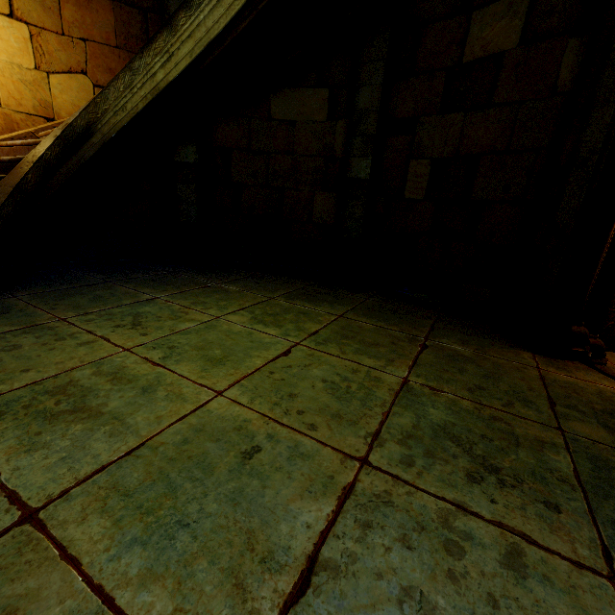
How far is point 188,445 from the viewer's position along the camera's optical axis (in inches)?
70.1

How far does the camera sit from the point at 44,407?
1966 mm

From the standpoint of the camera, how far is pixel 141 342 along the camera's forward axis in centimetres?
292

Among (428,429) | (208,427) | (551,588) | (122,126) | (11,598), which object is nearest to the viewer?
(11,598)

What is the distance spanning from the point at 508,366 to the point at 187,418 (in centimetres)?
307

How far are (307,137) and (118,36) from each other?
346cm

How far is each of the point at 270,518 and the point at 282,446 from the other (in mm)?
448

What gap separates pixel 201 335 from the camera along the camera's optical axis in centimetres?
318

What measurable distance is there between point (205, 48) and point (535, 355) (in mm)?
5356

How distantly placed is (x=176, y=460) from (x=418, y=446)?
4.73 feet

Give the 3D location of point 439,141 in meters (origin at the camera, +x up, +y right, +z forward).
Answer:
(2.67, 2.13, 4.95)

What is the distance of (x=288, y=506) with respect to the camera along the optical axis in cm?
148

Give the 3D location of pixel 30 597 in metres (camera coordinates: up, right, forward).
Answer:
(-1.01, -0.96, 1.07)

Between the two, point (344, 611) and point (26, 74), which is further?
point (26, 74)

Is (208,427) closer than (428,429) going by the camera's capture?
Yes

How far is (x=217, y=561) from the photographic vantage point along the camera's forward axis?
4.02 ft

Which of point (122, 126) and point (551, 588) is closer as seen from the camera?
point (551, 588)

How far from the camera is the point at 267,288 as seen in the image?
514 cm

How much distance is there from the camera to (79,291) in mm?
4141

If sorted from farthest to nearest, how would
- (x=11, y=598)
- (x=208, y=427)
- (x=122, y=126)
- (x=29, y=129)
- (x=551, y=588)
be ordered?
(x=29, y=129) > (x=122, y=126) > (x=208, y=427) > (x=551, y=588) > (x=11, y=598)

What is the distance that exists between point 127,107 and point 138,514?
13.2ft

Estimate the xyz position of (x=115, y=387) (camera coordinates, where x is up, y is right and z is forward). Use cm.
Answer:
(-58, -139, 223)

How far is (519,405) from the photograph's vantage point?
2482 mm
